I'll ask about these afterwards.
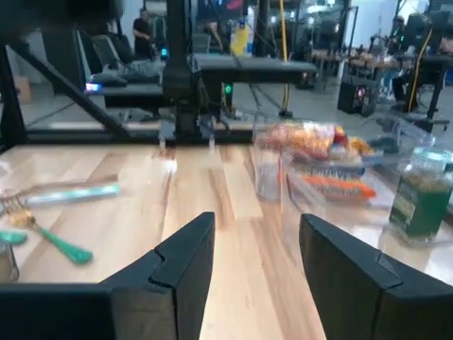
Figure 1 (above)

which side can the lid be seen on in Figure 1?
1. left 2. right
2.
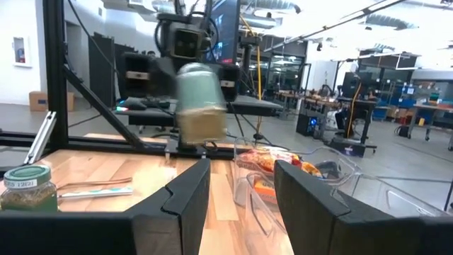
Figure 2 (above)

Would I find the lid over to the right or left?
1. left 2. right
1.
